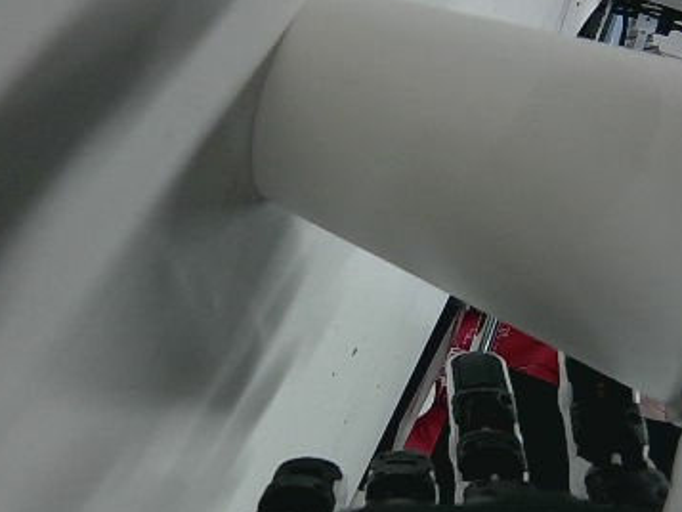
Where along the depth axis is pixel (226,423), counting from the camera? 24.6 centimetres
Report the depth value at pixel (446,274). 16.9 centimetres
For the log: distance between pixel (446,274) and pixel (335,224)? 2.8 centimetres
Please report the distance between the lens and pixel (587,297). 13.7 centimetres
